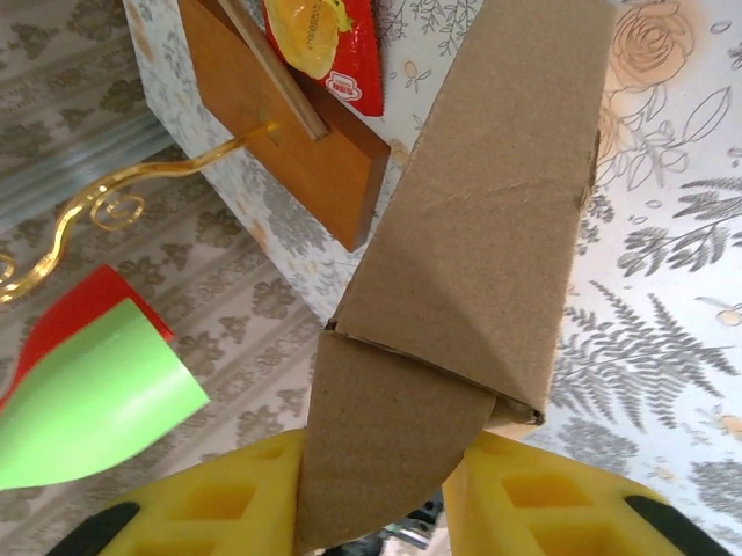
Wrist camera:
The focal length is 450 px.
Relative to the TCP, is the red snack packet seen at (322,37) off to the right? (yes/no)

no

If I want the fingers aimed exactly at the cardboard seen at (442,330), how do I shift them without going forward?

right by 0.4 inches, up by 1.2 inches

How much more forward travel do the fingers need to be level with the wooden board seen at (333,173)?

9.9 inches

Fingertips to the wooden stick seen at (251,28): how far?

11.0 inches

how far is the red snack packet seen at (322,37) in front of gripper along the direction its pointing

8.2 inches

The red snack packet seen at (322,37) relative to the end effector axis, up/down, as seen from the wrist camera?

up by 3.4 inches

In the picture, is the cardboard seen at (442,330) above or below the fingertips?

above

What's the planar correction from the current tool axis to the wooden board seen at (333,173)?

left by 1.1 inches, up by 0.1 inches

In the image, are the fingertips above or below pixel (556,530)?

above

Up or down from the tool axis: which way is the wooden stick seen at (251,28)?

up

